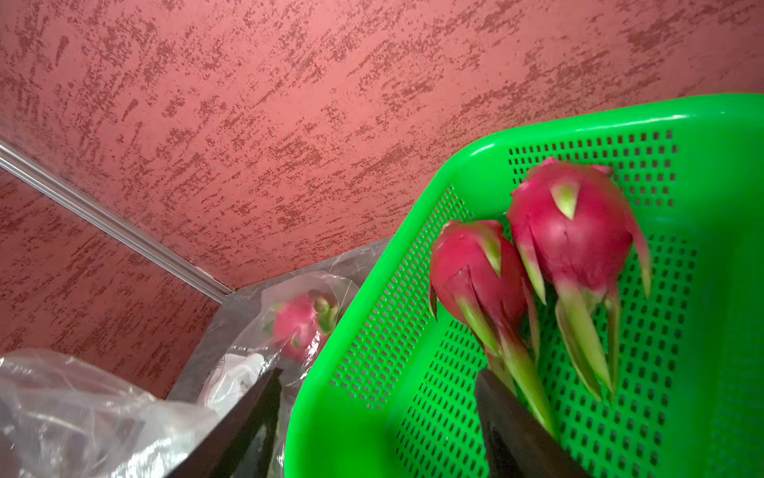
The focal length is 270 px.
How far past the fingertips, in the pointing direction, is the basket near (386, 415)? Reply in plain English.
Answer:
10.7 cm forward.
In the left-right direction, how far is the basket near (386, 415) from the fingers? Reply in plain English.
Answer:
Close to 0.8 cm right.
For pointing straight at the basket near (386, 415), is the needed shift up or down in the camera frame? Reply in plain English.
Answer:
That's a move down.
